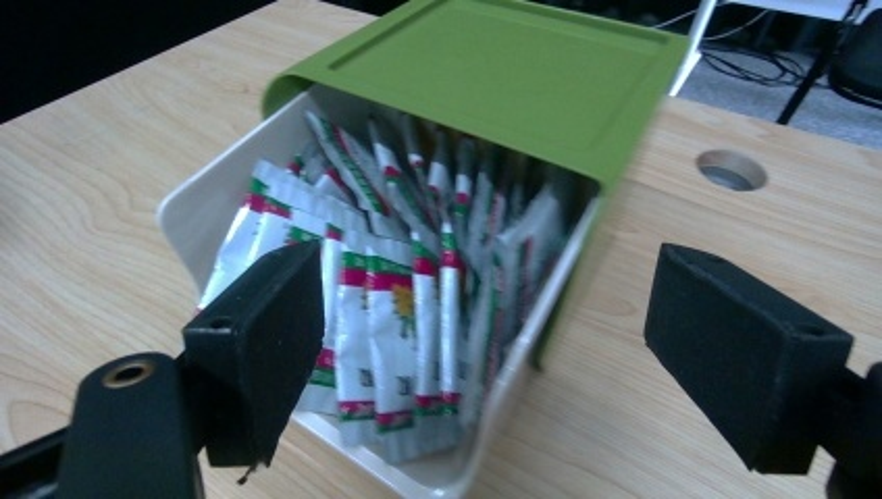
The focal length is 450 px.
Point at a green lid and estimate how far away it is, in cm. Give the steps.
Pixel: (537, 77)
Edge pixels: (333, 44), (651, 111)
Size in pixels = sqrt((651 - 333)**2 + (111 - 44)**2) = 325 px
True size ~ 13.9 cm
Distance = focal length * true size / size in pixels = 450 * 13.9 / 325 = 19.2 cm
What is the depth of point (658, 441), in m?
0.212
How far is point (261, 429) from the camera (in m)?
0.070
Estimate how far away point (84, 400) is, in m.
0.056
